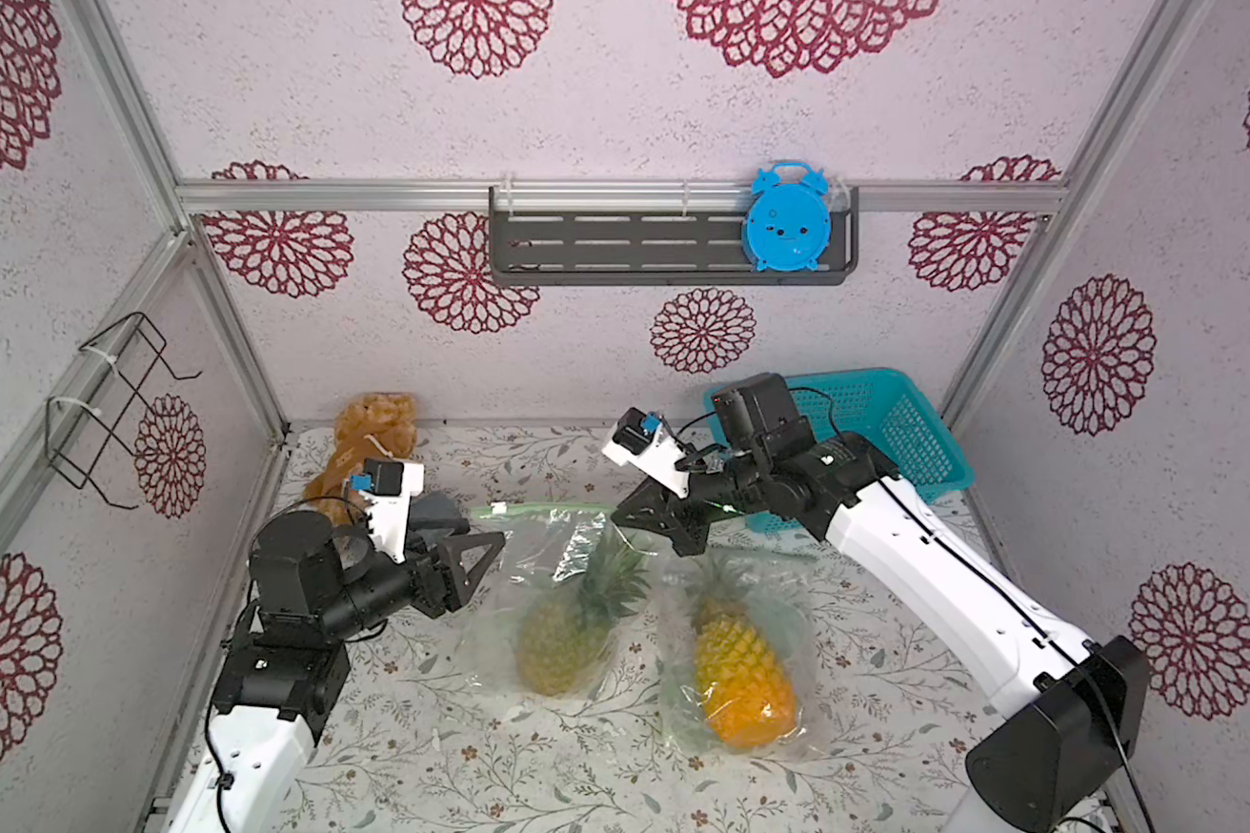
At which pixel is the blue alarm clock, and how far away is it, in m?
(787, 222), 0.902 m
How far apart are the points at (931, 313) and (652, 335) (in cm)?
44.1
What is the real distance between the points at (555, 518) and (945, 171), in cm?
71.7
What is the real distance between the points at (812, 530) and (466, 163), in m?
0.670
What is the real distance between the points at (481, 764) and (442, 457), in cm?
52.0
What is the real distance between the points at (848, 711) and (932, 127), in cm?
75.2
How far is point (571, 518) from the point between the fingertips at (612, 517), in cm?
4.6
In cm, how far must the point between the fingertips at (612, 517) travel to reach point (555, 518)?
6.4
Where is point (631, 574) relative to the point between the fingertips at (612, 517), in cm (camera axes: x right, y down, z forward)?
2.3, 6.6, 4.4
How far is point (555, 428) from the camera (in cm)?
123.3
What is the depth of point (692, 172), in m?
0.948
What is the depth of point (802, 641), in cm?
96.1
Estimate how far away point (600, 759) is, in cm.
87.5
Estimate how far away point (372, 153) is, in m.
0.920
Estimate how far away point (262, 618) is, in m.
0.564
